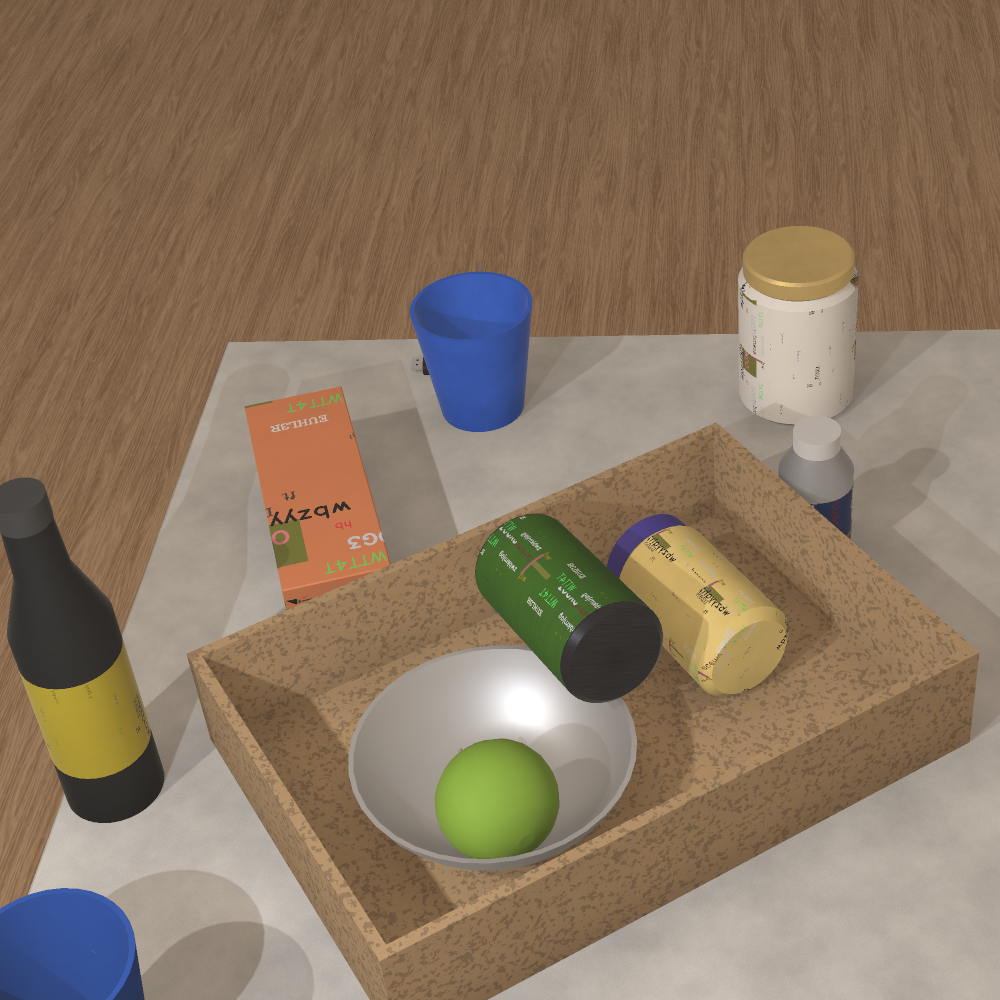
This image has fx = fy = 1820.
[request] How far is the box seen at <315, 494> from the spot at pixel <564, 106> in m? A rough figure will do. Format: JSON
[reply] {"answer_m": 2.0}
[request] How far is the spot at pixel <936, 709> from the jar seen at <797, 324> in m? A rough figure will do. Format: JSON
[reply] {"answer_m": 0.3}
[request] How far is the spot at pixel <545, 751> from the cup seen at <475, 367> in m? A rough figure will do. Format: JSON
[reply] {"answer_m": 0.3}
